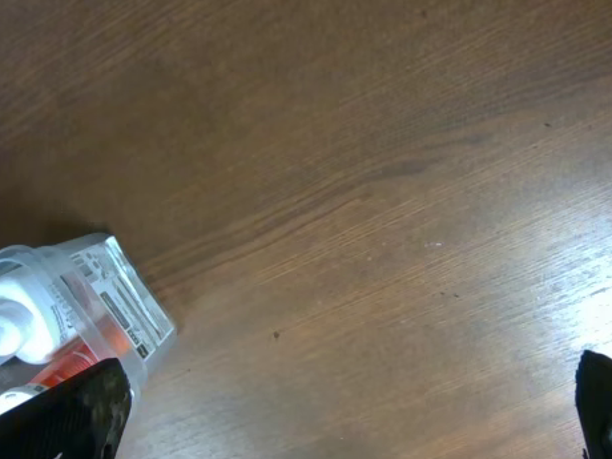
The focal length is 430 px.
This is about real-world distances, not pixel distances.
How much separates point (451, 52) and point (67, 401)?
1.025ft

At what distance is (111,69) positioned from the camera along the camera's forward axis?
13.29 inches

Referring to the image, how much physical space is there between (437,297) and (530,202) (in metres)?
0.103

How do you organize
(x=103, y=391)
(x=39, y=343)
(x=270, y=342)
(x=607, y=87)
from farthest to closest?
(x=270, y=342), (x=607, y=87), (x=39, y=343), (x=103, y=391)

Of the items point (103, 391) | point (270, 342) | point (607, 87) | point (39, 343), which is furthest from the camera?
point (270, 342)

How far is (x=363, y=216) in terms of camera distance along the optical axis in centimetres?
33.8

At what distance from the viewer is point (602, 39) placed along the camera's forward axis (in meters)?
0.288

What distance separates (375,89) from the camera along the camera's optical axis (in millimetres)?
316

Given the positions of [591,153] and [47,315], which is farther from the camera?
[591,153]

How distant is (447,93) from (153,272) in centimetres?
27.5

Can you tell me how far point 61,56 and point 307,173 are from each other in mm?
209

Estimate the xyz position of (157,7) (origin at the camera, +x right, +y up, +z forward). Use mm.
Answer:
(-109, 164, 323)

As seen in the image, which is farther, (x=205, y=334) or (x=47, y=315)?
(x=205, y=334)

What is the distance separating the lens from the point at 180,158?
0.346m

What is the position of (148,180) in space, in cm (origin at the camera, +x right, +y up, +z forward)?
(-12.5, 3.9, 35.4)

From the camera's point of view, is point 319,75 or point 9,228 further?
point 9,228

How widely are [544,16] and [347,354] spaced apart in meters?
0.299

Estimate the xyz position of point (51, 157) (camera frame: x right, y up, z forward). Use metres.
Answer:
(-0.205, 0.058, 0.360)

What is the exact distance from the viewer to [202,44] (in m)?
0.324

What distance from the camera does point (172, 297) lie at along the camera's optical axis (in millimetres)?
375

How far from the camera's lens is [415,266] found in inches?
13.48

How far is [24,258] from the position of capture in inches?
10.76

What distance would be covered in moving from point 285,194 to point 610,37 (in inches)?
10.26
